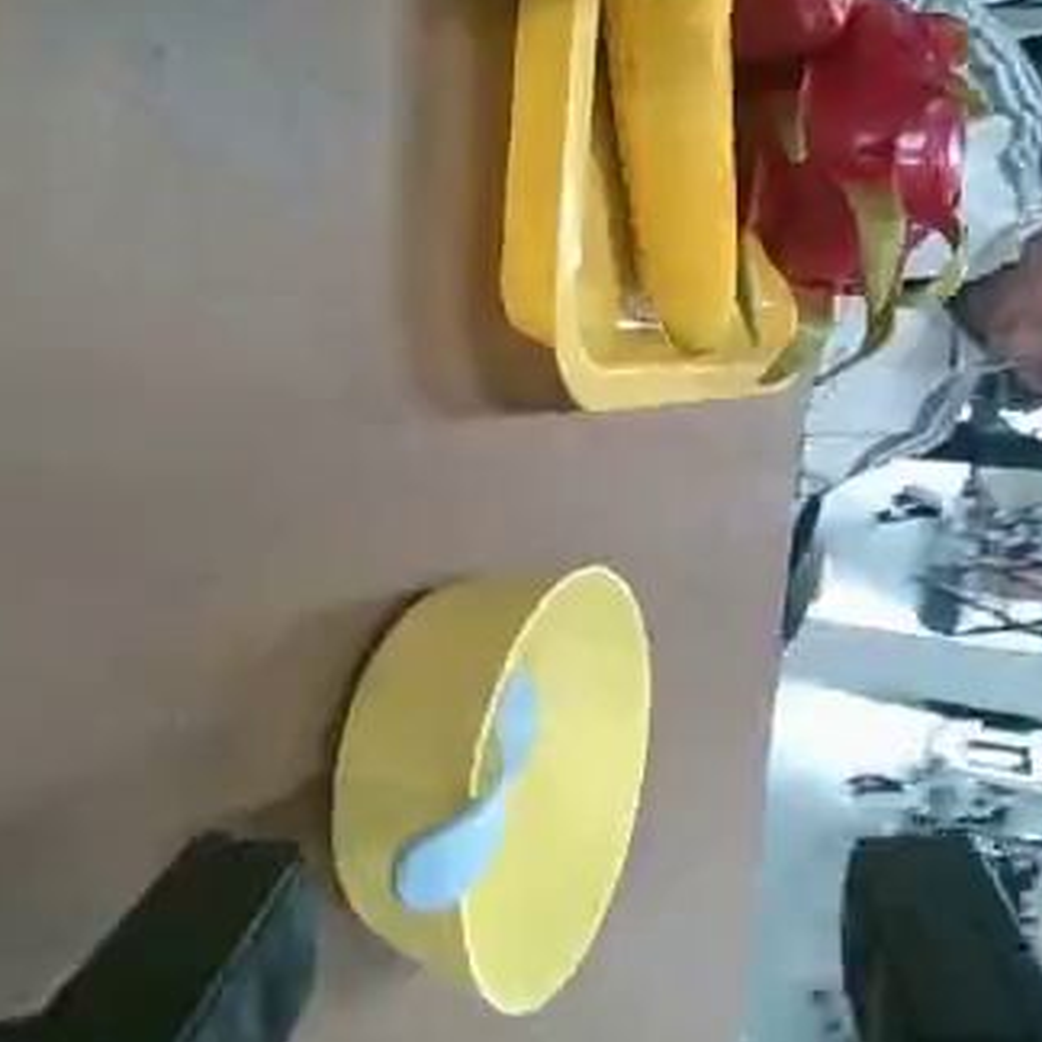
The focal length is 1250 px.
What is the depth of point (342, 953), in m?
0.328
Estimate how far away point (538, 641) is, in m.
0.370
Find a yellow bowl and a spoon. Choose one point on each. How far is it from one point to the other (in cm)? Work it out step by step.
Yellow bowl: at (512, 940), depth ≈ 34.2 cm
Spoon: at (442, 860), depth ≈ 26.2 cm
Offset in the image plane ≈ 4.8 cm
Depth offset = 34.2 - 26.2 = 8.0 cm
Total distance = √(offset in the image plane² + depth offset²) = √(4.8² + 8.0²) = 9.3 cm
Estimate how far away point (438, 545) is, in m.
0.354
